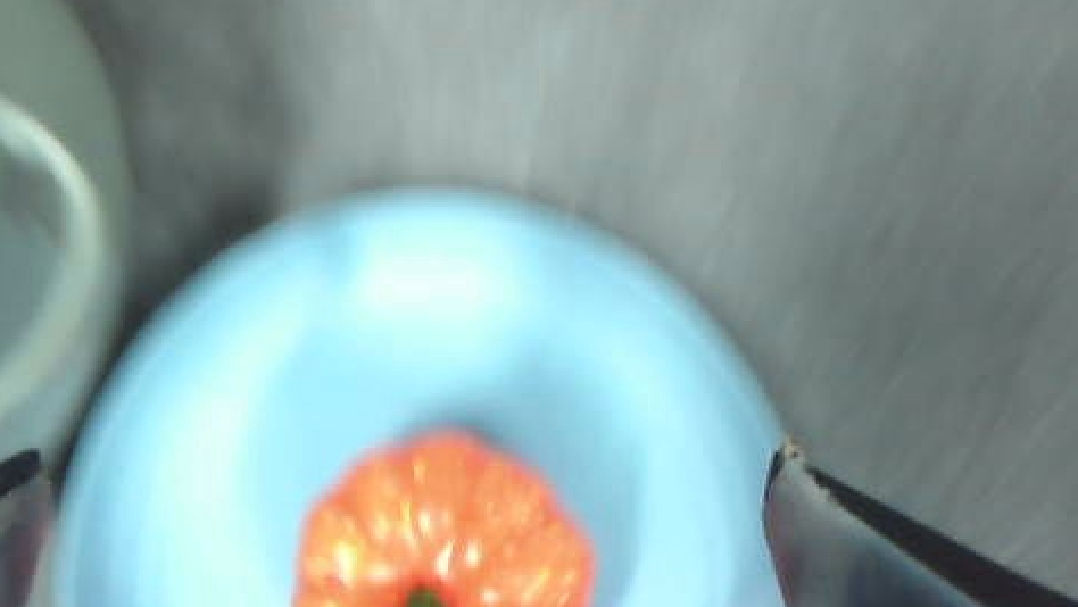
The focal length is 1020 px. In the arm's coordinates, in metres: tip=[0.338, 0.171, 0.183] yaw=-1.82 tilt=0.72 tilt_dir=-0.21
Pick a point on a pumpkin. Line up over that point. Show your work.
Pumpkin: pixel (444, 587)
Spot straight below the gripper: (418, 556)
Error right in the image ~ 0.007 m
Error up in the image ~ -0.007 m
Image right, in the arm's axes = (cos(yaw), sin(yaw)) = (cos(-1.82), sin(-1.82)) = (-0.247, -0.969)
Image up, in the arm's axes = (-sin(yaw), cos(yaw)) = (0.969, -0.247)
Move = error right * image right + error up * image up = 0.007 * (-0.247, -0.969) + (-0.007) * (0.969, -0.247) = (-0.009, -0.005) m
New position = tip + move = (0.338, 0.171) + (-0.009, -0.005) = (0.329, 0.166) m
Length of the move = sqrt((-0.009)**2 + (-0.005)**2) = 0.010 m
Lined up already (within 0.02 m)? 0.010 < 0.02, so yes
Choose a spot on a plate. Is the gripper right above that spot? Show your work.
Plate: pixel (214, 423)
Spot straight below the gripper: (418, 556)
Error right in the image ~ -0.062 m
Error up in the image ~ 0.042 m
Image right, in the arm's axes = (cos(yaw), sin(yaw)) = (cos(-1.82), sin(-1.82)) = (-0.247, -0.969)
Image up, in the arm's axes = (-sin(yaw), cos(yaw)) = (0.969, -0.247)
Move = error right * image right + error up * image up = -0.062 * (-0.247, -0.969) + 0.042 * (0.969, -0.247) = (0.056, 0.050) m
New position = tip + move = (0.338, 0.171) + (0.056, 0.050) = (0.394, 0.221) m
Length of the move = sqrt(0.056**2 + 0.050**2) = 0.075 m
Lined up (within 0.02 m)? 0.075 >= 0.02, so no
